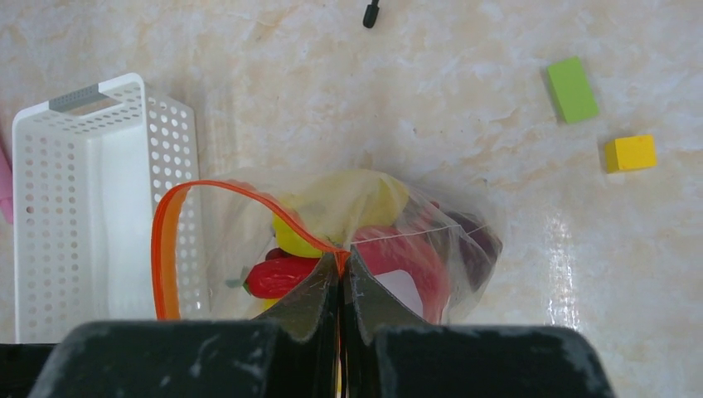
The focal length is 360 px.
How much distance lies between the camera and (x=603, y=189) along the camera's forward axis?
0.303 m

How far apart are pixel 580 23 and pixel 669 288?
236 mm

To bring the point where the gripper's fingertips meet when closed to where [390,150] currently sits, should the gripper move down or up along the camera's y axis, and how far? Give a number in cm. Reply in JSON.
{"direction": "up", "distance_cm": 7.2}

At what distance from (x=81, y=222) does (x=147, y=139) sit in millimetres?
215

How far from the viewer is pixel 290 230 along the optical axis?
0.249 metres

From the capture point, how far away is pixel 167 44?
0.468 m

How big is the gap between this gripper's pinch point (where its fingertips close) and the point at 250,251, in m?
0.284

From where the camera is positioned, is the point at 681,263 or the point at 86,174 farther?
the point at 86,174

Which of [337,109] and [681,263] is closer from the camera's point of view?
[681,263]

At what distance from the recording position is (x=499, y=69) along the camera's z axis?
1.102 ft

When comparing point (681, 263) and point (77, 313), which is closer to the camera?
point (681, 263)

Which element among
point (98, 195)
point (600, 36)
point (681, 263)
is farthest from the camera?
point (98, 195)

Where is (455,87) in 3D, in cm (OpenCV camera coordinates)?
(10.1, -11.1, 34.8)

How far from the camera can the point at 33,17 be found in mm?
558

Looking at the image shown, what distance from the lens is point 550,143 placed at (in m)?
0.318

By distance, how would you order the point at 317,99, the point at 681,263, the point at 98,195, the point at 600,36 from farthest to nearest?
the point at 98,195 > the point at 317,99 > the point at 600,36 > the point at 681,263

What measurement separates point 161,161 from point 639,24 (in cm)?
46.5

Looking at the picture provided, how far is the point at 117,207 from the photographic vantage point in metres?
0.474

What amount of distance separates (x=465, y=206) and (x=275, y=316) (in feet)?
0.948

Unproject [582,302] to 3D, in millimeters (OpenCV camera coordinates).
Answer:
(197, 86, 303)

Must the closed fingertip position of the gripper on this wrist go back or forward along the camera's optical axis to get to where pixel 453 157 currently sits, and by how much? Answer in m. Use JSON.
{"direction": "forward", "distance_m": 0.196}

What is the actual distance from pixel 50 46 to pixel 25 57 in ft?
0.184

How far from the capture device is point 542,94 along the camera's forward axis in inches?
12.72

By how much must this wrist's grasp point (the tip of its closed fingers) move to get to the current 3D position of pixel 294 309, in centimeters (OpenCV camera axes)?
(-0.9, 0.4, -6.8)

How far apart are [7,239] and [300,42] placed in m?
0.544

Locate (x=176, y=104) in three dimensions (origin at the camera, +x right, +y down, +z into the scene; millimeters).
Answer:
(-201, -112, 408)

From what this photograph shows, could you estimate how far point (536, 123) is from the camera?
32.3 cm
